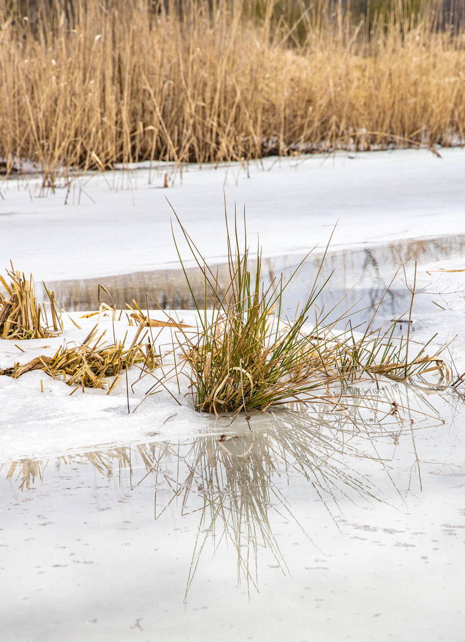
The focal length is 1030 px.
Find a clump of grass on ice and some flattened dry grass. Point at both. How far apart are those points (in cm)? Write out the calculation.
Clump of grass on ice: pixel (279, 345), depth ≈ 350.1 cm
Flattened dry grass: pixel (99, 361), depth ≈ 358.0 cm
Gap in the image plane ≈ 62.5 cm
Depth gap = 358.0 - 350.1 = 7.9 cm
Total distance = √(gap in the image plane² + depth gap²) = √(62.5² + 7.9²) = 63.0 cm
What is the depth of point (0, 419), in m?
3.265
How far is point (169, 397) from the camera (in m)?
3.474
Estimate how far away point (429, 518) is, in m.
2.681
